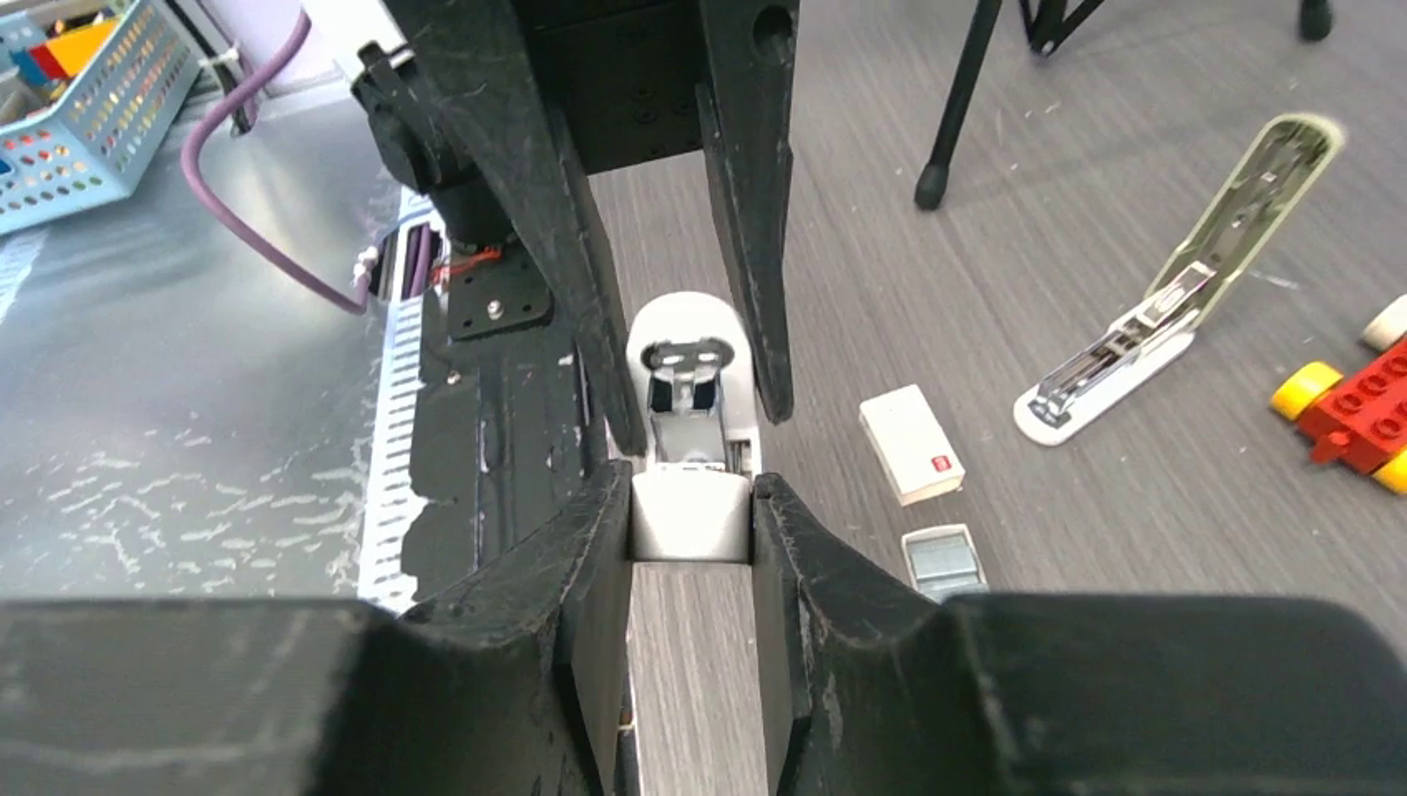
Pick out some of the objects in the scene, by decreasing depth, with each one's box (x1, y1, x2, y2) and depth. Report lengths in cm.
1. light blue plastic basket: [0, 0, 199, 234]; 59.9 cm
2. small white box: [859, 385, 966, 506]; 34.3 cm
3. small white box: [901, 524, 987, 602]; 31.7 cm
4. red toy block vehicle: [1271, 295, 1407, 494]; 30.4 cm

